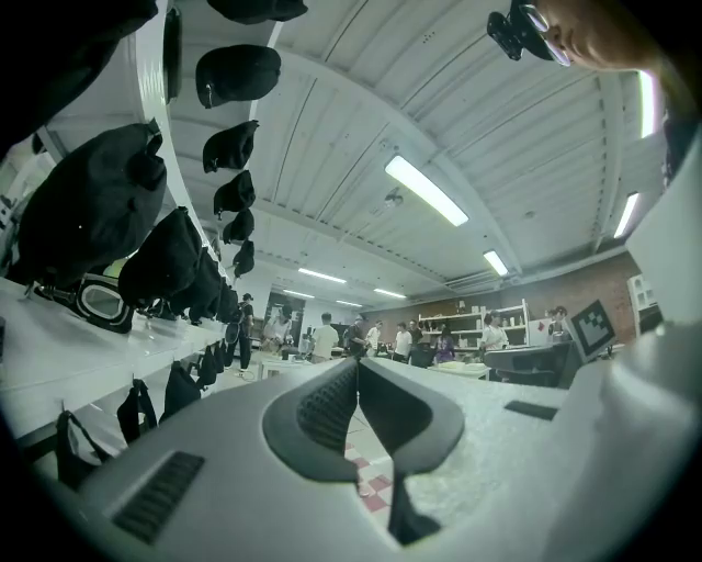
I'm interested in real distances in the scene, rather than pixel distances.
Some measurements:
The point at (x=309, y=255) and the point at (x=400, y=250) sit about 205 cm from each other.
From the lens, the point at (x=407, y=205) is about 209 cm away.
Between the point at (x=439, y=153) and the point at (x=368, y=142), the one more in the foreground is the point at (x=439, y=153).
The estimated depth of the point at (x=309, y=255) from the camera is 378 cm.
The real-world distance between the point at (x=443, y=203) and the point at (x=439, y=153) is approximately 52 cm.
The distance between the camera and the point at (x=443, y=203) comes out to 152 cm.
